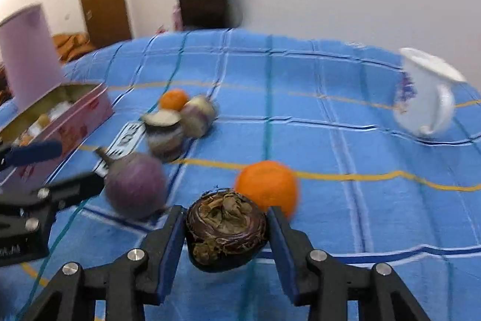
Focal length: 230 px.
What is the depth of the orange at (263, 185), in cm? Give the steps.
Actual span ≈ 4.3 cm
Edge pixels: (236, 178), (298, 194)
Span in the image = √((298 - 236)² + (194 - 178)²) = 64 px
Depth = focal length × actual span / span in the image = 230 × 4.3 / 64 = 15.5 cm
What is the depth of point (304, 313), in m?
0.103
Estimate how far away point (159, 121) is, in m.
0.206
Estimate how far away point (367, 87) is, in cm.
29.2
